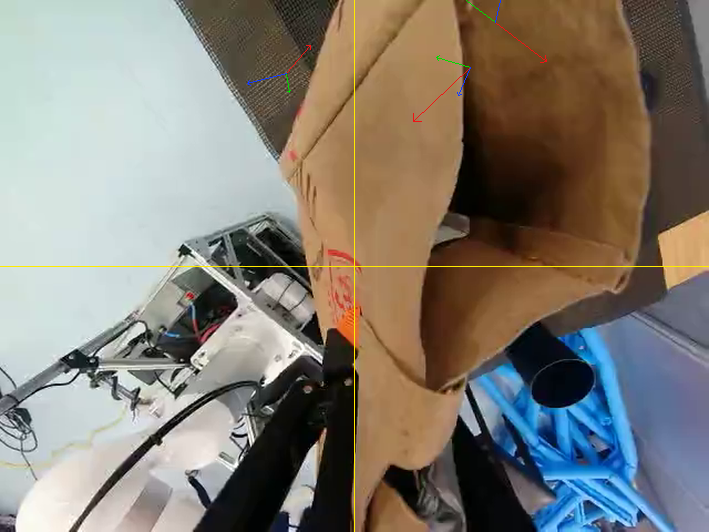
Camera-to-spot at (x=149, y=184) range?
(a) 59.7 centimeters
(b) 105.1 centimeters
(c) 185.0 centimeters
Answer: (b)
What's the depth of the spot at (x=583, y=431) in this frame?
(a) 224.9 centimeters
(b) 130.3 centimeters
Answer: (b)
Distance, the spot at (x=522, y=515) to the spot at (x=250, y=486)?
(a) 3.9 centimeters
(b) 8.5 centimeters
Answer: (b)
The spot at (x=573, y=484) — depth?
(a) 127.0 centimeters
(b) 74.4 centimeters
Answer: (a)
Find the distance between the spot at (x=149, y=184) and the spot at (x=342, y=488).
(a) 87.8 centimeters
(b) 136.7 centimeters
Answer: (b)
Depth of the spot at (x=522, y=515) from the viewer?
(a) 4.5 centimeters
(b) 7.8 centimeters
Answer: (b)
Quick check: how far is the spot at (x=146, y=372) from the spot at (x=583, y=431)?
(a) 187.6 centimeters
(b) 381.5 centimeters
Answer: (a)
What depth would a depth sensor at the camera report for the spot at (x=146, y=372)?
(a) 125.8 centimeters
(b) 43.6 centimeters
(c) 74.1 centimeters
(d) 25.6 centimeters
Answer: (c)
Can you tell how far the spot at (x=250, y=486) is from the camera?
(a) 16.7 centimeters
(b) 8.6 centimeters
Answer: (b)
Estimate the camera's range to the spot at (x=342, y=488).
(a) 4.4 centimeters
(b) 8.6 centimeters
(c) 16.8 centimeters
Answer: (b)
